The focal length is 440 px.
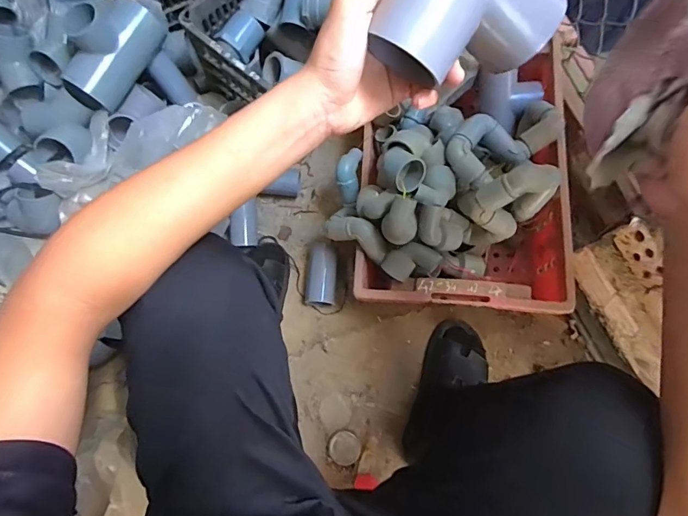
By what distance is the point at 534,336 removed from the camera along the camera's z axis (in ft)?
2.78

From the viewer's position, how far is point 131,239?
0.994 ft

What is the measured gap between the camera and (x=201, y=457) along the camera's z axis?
363 mm

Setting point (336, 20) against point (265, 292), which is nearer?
point (336, 20)

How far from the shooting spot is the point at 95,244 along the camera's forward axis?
0.976 feet

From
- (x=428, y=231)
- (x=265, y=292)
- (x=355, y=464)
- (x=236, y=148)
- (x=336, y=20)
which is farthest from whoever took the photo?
(x=355, y=464)

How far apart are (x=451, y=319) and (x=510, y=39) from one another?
60.2 cm

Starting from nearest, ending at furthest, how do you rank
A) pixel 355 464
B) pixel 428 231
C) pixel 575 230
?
pixel 428 231 → pixel 355 464 → pixel 575 230

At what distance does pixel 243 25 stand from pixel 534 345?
0.84 meters

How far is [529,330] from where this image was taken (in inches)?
33.50

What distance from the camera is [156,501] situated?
0.42 meters

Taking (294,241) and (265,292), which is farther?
(294,241)

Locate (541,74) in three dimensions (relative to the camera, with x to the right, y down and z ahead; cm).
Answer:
(36.5, -34.1, 81.9)

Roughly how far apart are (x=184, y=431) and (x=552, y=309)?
577 mm

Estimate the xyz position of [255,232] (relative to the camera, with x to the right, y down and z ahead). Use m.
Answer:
(-0.181, -0.051, 0.882)

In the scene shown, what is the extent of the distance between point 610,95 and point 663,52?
0.04 metres

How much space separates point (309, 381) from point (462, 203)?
0.43 meters

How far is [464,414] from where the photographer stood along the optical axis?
0.46m

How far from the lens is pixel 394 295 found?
0.74 metres

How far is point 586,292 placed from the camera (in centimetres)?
80.7

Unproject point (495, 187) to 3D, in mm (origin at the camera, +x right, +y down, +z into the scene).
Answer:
(218, -101, 634)

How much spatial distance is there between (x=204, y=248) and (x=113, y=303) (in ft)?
0.26
